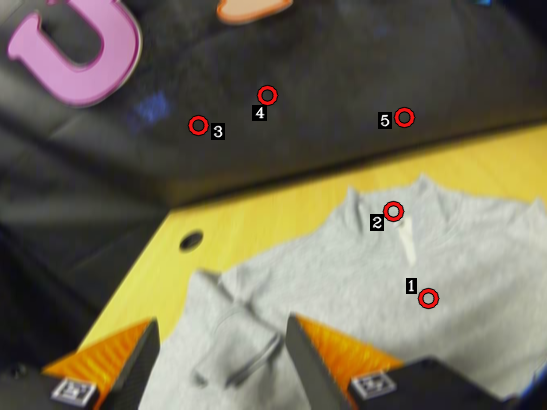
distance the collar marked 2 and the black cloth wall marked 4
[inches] 10.5
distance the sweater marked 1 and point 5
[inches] 12.8
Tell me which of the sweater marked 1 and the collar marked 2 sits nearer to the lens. sweater
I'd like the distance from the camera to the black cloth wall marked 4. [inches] 14.9
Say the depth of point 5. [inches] 15.1
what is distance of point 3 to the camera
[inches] 16.2
